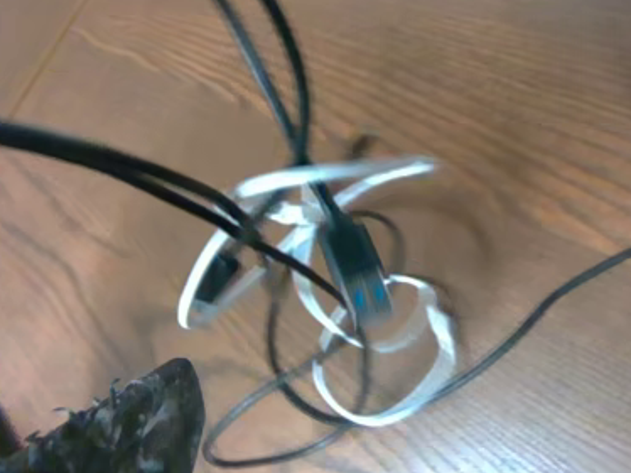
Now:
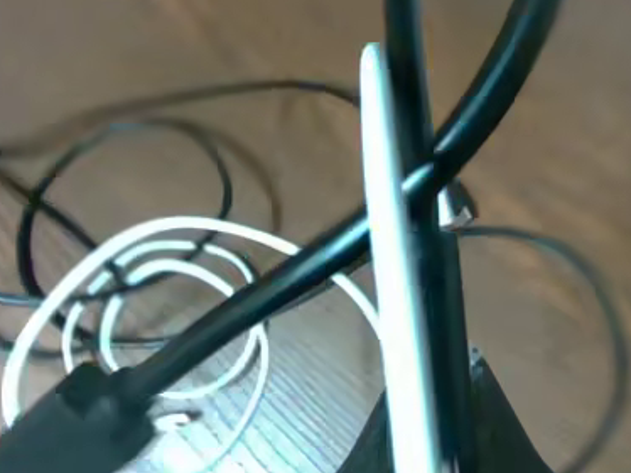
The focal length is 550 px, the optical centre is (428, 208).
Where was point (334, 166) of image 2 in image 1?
[529, 242]
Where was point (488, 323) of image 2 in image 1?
out of view
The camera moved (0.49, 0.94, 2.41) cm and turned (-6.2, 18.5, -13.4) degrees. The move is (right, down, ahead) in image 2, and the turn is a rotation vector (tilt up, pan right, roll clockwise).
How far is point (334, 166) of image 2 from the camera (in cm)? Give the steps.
Match in image 1: (529, 242)
Lens distortion: small
Corrected for the turn = (529, 242) rotated by (6.2, -18.5, 13.4) degrees = (348, 184)
Disparity in y = 184 - 166 = 18 px
Pixels from centre = 184 - 208 = -24 px
Depth = (focal length * move down - pixels from centre * move ahead) / disparity = (550 * 0.94 - (-24) * 2.41) / 18 = (517 - (-57.84)) / 18 = 574.84 / 18 = 31.9 cm
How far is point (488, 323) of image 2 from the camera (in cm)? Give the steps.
Match in image 1: out of view, so can't triangulate
Depth ~ 28.9 cm
